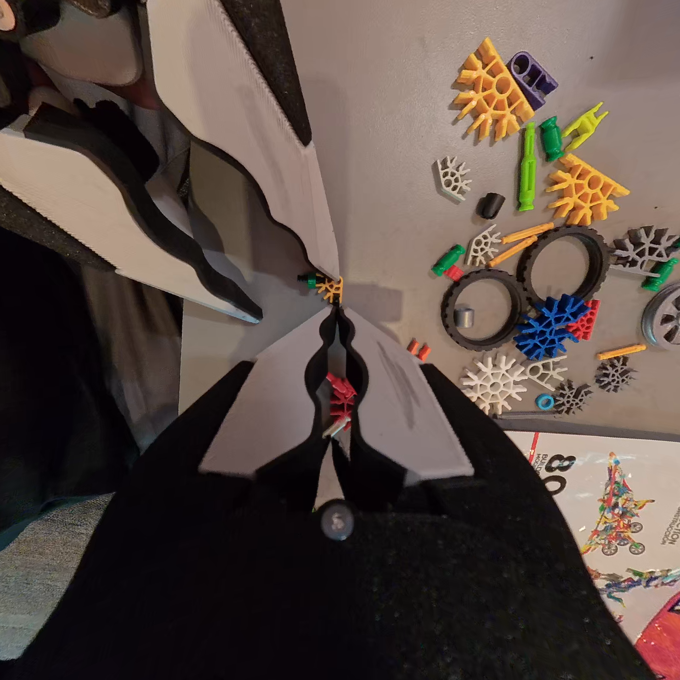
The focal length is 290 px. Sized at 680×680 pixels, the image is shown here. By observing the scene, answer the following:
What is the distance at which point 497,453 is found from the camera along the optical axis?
6.8cm

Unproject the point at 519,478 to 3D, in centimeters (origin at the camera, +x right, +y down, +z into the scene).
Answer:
(4.0, 3.0, 6.3)

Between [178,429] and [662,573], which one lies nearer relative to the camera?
[178,429]

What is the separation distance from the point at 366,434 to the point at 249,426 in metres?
0.030

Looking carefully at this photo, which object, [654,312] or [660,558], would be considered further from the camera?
[660,558]

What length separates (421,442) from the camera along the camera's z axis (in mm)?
70

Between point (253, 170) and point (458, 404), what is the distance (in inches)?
3.68

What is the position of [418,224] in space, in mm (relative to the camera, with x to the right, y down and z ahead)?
(40, -59, 145)

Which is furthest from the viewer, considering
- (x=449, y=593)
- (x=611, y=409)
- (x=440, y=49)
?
(x=611, y=409)

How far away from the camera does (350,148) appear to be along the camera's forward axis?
5.32 inches

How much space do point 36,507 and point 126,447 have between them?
67mm

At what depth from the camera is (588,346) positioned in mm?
166

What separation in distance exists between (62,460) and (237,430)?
0.810ft

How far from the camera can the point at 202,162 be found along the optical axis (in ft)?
0.443

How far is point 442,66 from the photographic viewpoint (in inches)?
4.99

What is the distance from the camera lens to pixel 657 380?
6.84 inches

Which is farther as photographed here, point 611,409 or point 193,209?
point 611,409

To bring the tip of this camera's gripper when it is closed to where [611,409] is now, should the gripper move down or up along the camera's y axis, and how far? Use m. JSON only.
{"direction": "down", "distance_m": 0.058}

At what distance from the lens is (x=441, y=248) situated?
14.9 centimetres

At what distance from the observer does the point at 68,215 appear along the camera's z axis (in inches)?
3.33

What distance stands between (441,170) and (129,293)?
0.257 meters

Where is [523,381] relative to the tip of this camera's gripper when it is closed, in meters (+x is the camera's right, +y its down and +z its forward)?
(0.110, 0.040, 0.019)

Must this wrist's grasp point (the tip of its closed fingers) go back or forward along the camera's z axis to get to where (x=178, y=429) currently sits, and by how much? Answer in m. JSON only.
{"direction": "back", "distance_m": 0.080}

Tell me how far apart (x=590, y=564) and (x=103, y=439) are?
39.0 centimetres

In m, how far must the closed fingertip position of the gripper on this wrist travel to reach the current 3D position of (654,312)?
0.171

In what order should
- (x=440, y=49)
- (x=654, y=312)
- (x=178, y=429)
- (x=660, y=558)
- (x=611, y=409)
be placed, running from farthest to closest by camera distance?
(x=660, y=558) → (x=611, y=409) → (x=654, y=312) → (x=440, y=49) → (x=178, y=429)

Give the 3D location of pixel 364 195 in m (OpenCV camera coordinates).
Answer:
(0.012, -0.072, 0.141)
